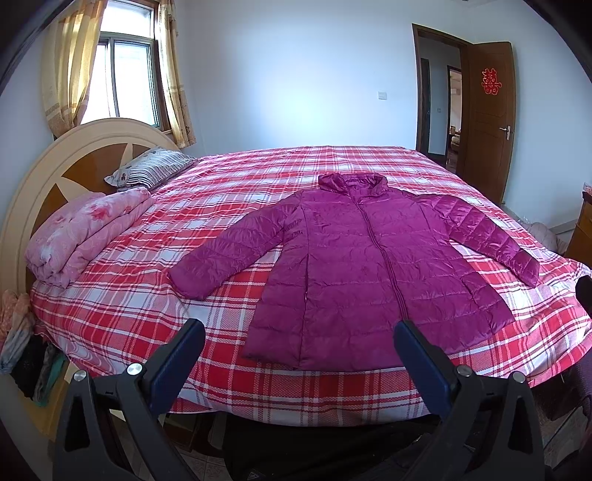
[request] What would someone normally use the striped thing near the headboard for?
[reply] Resting their head while sleeping
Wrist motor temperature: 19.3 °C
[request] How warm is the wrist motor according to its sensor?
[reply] The wrist motor is at 19.3 °C.
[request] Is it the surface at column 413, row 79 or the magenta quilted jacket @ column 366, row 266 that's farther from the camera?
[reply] The surface at column 413, row 79
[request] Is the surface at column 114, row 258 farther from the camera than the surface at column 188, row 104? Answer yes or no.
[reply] No
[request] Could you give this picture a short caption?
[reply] Puffy jacket spread out in a bedroom
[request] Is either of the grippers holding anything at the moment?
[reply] No, both look empty
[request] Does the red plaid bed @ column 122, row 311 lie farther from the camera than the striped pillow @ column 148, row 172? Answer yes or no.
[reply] No
